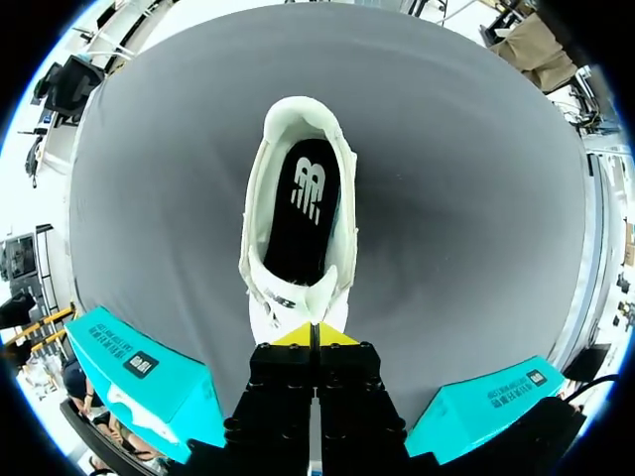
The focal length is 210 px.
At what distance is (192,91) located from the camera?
8.49 inches

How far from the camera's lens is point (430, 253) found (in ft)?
0.737

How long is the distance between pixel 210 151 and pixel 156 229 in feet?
0.470

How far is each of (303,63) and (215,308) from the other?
0.353m

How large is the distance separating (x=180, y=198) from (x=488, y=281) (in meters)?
0.449

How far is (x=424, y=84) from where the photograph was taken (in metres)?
0.195

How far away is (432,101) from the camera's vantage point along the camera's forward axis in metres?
0.198

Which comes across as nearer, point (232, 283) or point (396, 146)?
point (396, 146)

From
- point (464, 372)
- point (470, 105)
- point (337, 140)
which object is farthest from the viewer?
point (464, 372)

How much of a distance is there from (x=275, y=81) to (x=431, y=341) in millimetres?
410

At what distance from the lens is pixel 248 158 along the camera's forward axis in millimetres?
225

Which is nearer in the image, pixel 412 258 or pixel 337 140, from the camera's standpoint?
pixel 337 140

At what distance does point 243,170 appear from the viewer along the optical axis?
0.744 feet

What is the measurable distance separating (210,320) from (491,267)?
40.9cm

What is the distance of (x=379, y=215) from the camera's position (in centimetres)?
22.4

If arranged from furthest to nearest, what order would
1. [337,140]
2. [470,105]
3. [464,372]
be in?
[464,372], [470,105], [337,140]

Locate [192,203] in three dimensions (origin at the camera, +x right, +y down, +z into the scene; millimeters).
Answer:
(-160, -51, 236)

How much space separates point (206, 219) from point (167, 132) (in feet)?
0.546

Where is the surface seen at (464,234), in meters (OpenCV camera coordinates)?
(0.190, -0.011, 0.218)

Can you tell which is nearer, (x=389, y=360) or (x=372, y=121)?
(x=372, y=121)

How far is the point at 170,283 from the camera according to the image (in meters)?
0.254

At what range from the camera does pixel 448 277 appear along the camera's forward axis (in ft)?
0.744

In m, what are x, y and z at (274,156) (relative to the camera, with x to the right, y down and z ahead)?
(-0.034, -0.071, 0.159)
